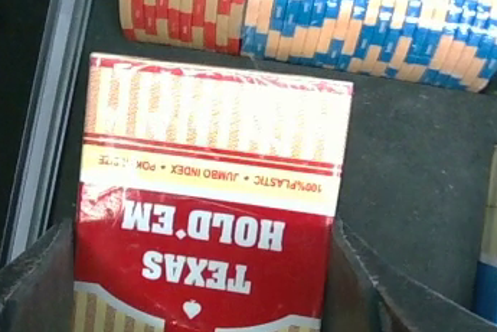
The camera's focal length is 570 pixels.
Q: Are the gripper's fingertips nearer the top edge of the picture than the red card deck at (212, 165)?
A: nope
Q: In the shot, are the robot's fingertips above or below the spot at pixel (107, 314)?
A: above
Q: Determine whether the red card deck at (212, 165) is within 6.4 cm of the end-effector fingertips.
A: yep
